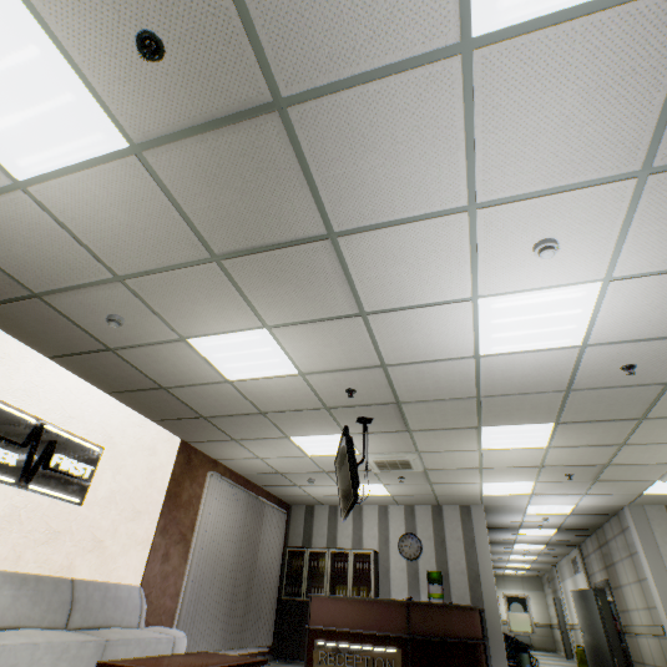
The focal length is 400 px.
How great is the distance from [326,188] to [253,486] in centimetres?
828

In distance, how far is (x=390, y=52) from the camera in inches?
78.1

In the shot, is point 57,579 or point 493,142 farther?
point 57,579

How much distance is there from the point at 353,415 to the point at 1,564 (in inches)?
168

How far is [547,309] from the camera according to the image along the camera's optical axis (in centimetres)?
359

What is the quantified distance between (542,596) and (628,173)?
2710cm

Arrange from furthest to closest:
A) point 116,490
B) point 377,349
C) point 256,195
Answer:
1. point 116,490
2. point 377,349
3. point 256,195

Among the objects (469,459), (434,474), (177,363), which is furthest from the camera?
(434,474)

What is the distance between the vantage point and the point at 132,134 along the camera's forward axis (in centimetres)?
240

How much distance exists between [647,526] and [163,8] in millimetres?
11506

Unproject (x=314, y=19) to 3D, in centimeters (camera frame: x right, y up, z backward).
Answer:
(-9, 151, -188)

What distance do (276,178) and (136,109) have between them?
0.89m

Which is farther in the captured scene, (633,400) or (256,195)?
(633,400)

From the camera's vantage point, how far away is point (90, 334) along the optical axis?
437 cm

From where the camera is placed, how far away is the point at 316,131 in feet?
7.66

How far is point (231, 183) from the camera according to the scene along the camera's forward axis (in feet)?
8.73

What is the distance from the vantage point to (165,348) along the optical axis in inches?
177

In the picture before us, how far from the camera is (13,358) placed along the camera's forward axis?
4.48 meters

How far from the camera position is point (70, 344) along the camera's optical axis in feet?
14.9

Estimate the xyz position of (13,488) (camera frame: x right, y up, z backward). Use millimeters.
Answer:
(-3519, -1689, -4338)

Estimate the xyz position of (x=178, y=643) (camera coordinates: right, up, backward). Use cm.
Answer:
(-202, -404, -525)

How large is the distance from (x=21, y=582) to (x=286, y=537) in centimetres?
736

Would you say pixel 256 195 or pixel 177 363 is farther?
pixel 177 363
